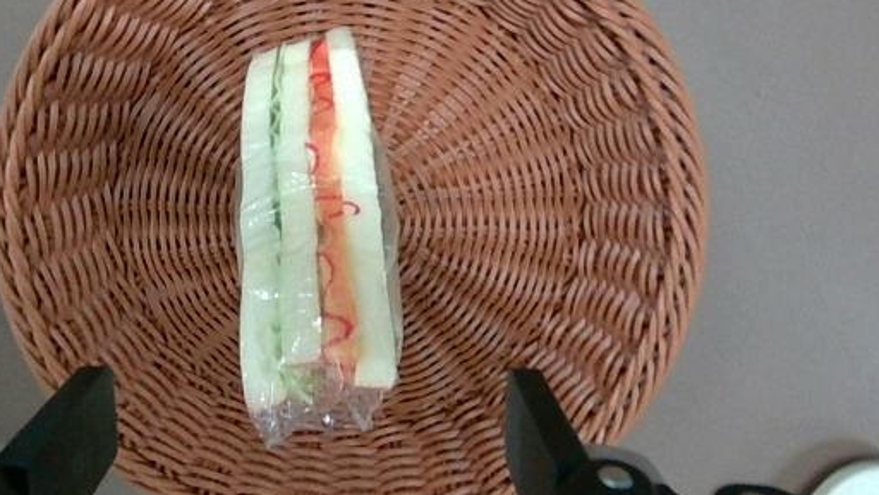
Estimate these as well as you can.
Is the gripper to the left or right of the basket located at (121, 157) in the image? right
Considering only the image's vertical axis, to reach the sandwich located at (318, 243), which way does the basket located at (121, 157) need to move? down
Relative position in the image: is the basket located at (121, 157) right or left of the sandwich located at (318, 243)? left
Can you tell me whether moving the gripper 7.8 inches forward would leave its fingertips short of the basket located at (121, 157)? No
